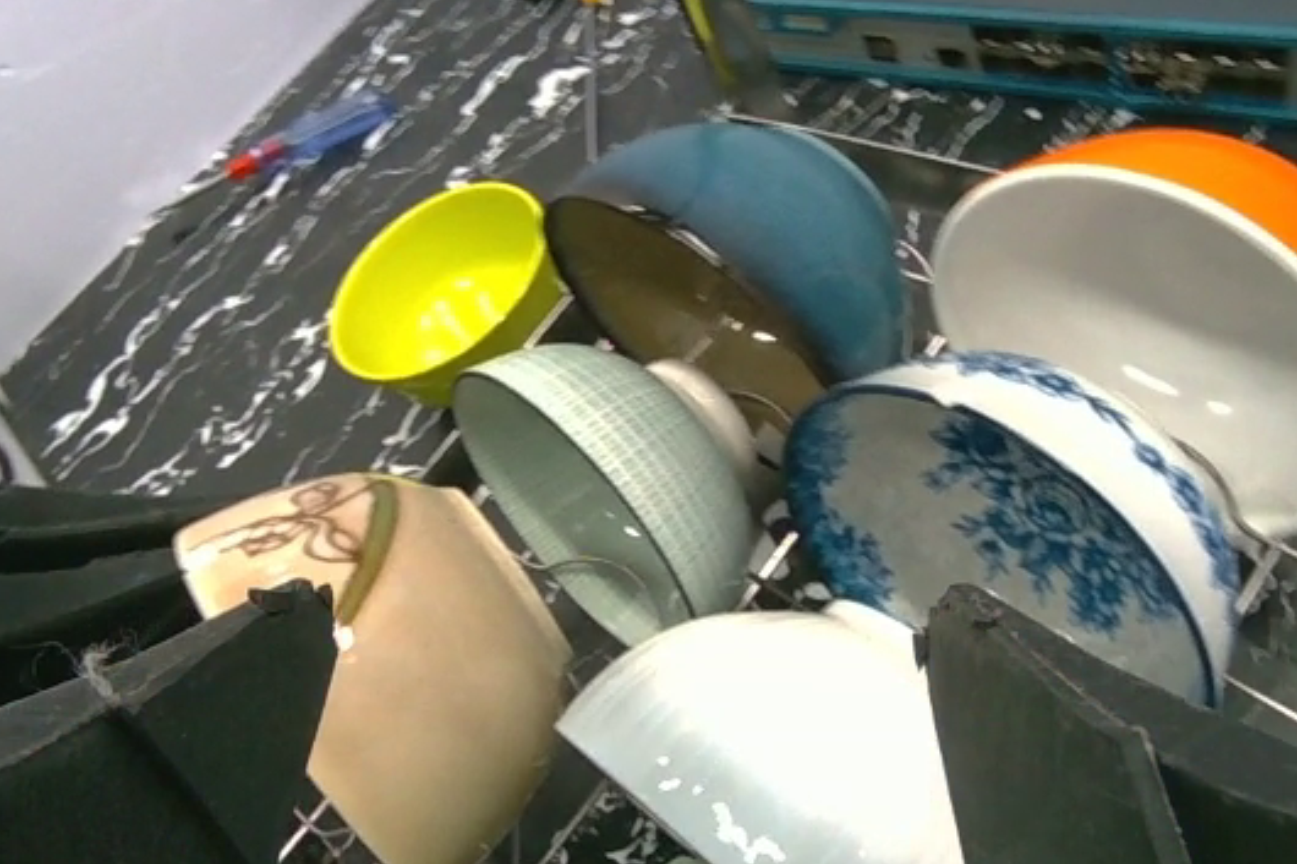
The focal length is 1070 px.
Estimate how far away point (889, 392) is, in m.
0.245
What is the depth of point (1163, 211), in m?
0.241
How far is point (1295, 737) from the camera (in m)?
0.291
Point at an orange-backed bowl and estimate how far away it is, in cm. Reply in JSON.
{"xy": [1153, 260], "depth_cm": 25.7}
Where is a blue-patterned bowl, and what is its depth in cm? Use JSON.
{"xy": [975, 473], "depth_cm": 29.4}
